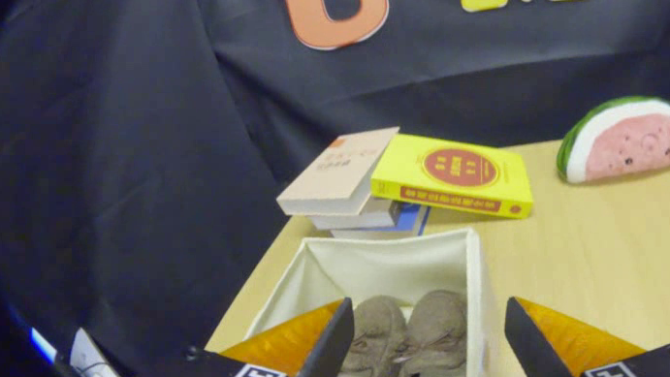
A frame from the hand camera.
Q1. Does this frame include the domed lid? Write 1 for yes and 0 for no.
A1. 0

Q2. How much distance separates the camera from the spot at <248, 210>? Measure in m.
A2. 1.01

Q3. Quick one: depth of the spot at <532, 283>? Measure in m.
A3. 0.31

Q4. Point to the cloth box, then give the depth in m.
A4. <381, 264>, 0.30 meters

